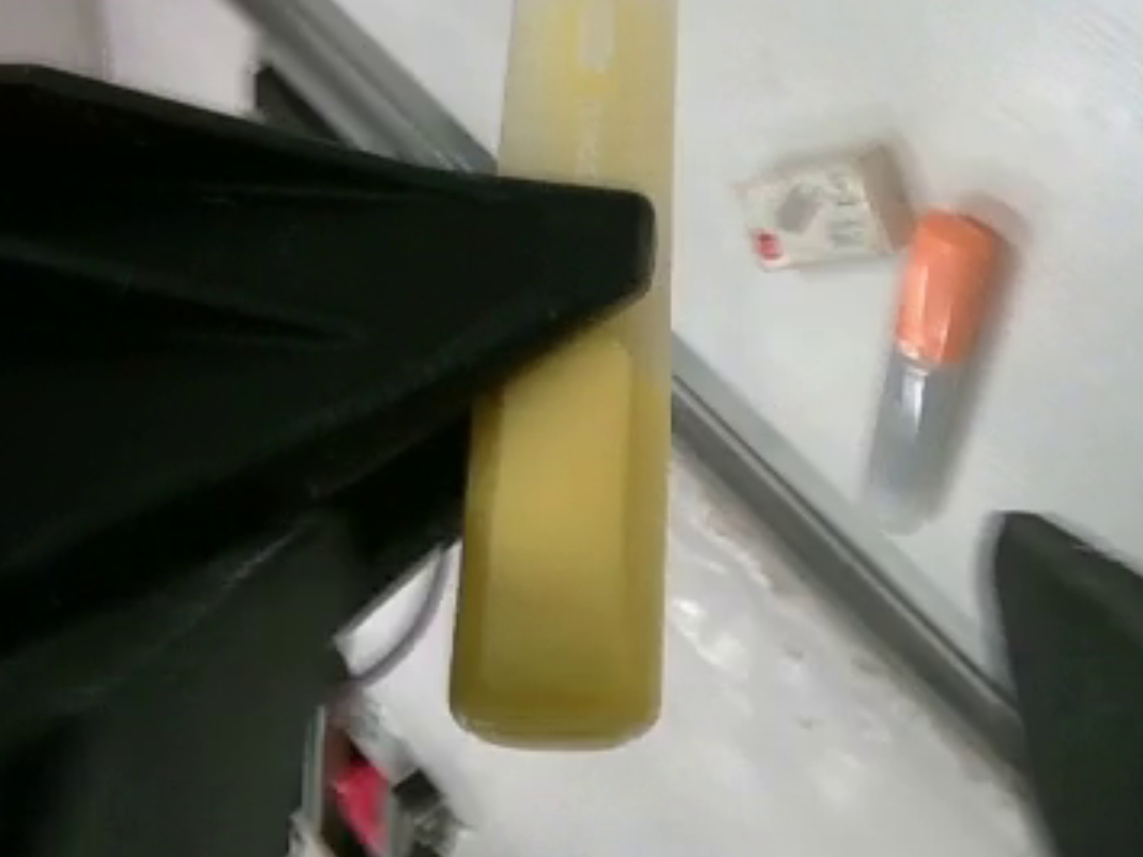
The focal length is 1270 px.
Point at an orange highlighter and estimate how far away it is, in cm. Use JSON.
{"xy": [951, 258], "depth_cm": 35.1}
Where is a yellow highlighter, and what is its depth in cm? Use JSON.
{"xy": [560, 595], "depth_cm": 13.8}
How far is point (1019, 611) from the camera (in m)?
0.13
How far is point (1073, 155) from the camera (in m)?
0.33
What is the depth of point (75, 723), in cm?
8.1
